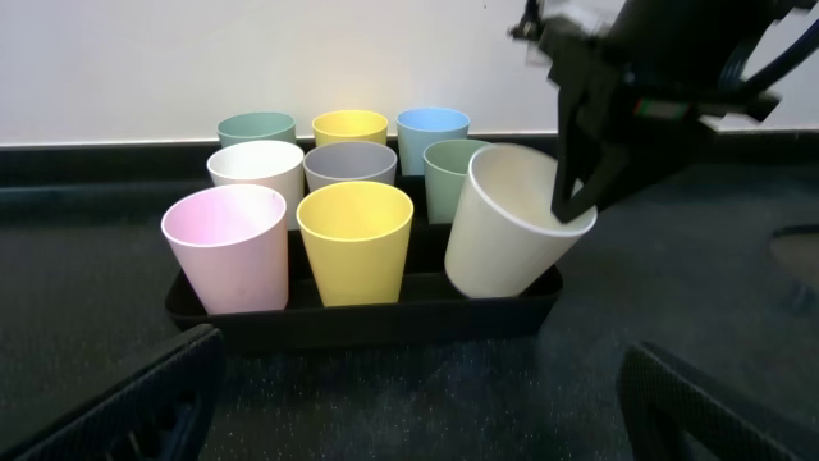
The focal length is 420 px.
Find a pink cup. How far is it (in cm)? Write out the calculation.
Location: (223, 224)
Endpoints: (221, 187), (230, 313)
Size in the image = sqrt((230 - 221)^2 + (313 - 187)^2) = 126 px
Physical size ≈ 8.7 cm
Depth = focal length * physical size / size in the image = 420 * 8.7 / 126 = 29.0 cm
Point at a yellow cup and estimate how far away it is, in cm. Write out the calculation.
Location: (353, 215)
Endpoints: (353, 182), (361, 303)
Size in the image = sqrt((361 - 353)^2 + (303 - 182)^2) = 121 px
Physical size ≈ 8.4 cm
Depth = focal length * physical size / size in the image = 420 * 8.4 / 121 = 29.2 cm
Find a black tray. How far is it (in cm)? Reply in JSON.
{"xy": [433, 315], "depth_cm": 26.9}
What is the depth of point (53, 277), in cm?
34.2
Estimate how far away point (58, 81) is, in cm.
42.2
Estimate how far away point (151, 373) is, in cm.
7.8
